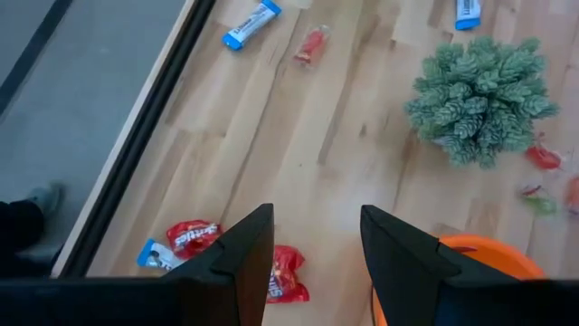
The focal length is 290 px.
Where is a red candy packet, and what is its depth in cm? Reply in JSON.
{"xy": [286, 290], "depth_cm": 35.4}
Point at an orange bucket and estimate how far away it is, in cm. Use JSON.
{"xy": [487, 250], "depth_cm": 26.9}
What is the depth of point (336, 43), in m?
0.437
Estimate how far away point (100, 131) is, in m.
1.255
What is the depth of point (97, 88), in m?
1.292
